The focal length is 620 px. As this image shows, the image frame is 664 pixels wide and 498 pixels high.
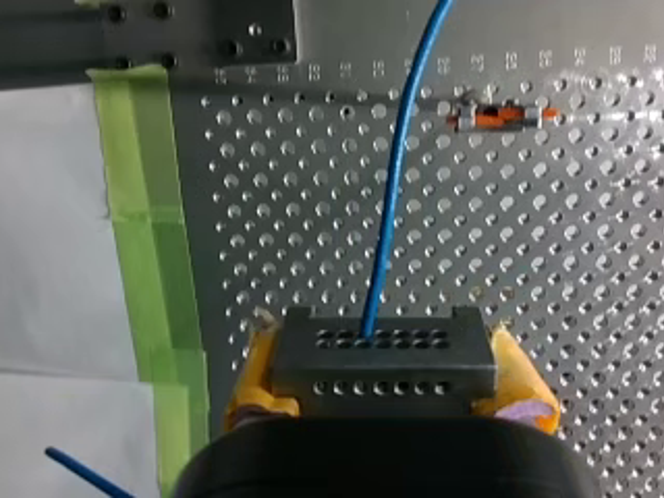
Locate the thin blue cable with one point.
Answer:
(393, 177)

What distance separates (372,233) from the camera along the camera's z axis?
1.348ft

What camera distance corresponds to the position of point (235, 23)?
39.0 cm

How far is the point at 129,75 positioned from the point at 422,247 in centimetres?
21.7

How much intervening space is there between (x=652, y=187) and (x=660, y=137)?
1.19 inches

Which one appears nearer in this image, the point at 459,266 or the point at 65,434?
the point at 459,266

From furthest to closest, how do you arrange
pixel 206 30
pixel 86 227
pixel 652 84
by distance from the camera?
pixel 86 227
pixel 206 30
pixel 652 84

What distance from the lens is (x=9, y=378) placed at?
0.48 meters

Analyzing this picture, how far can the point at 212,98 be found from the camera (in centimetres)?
40.7

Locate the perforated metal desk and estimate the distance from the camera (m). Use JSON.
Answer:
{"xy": [656, 312], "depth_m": 0.394}

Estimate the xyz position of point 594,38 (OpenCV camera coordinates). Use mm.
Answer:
(154, -124, 363)

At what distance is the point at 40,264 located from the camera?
0.46m

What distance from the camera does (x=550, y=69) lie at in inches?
14.59

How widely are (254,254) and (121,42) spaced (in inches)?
6.15

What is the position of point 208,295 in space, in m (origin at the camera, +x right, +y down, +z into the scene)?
(-0.085, 0.033, 0.440)

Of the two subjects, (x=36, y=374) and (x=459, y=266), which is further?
(x=36, y=374)

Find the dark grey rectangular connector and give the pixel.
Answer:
(386, 347)

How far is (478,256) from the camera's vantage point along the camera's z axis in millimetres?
404

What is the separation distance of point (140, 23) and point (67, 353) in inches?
9.38

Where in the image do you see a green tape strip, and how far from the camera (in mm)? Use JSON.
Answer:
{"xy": [142, 239], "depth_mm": 437}

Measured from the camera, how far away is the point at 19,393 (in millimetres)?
487
